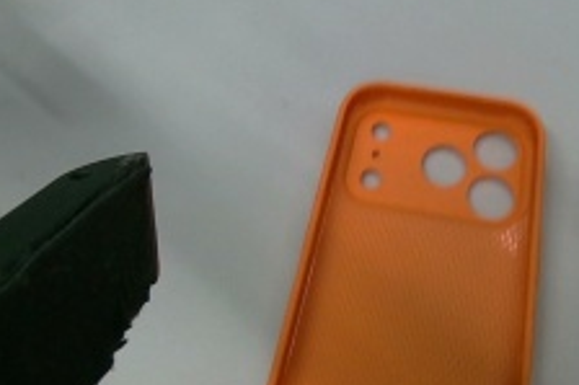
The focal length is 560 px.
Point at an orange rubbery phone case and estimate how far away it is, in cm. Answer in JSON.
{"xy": [404, 344], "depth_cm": 17.5}
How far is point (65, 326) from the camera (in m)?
0.06
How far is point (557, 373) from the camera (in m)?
0.17
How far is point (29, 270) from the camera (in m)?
0.06
